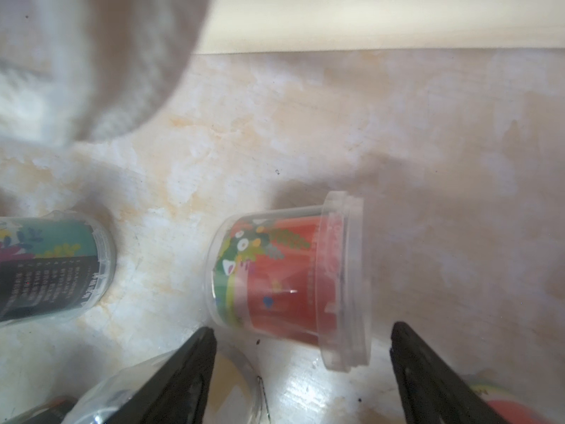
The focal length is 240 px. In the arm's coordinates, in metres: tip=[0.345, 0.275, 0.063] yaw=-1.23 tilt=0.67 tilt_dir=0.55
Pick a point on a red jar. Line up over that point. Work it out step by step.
Red jar: pixel (291, 283)
Spot straight below the gripper: (319, 313)
Error right in the image ~ -0.005 m
Error up in the image ~ 0.021 m
Image right, in the arm's axes = (cos(yaw), sin(yaw)) = (cos(-1.23), sin(-1.23)) = (0.334, -0.942)
Image up, in the arm's axes = (-sin(yaw), cos(yaw)) = (0.942, 0.334)
Move = error right * image right + error up * image up = -0.005 * (0.334, -0.942) + 0.021 * (0.942, 0.334) = (0.018, 0.012) m
New position = tip + move = (0.345, 0.275) + (0.018, 0.012) = (0.363, 0.287) m
Length of the move = sqrt(0.018**2 + 0.012**2) = 0.022 m
Lined up before moving (within 0.02 m)? 0.022 >= 0.02, so no
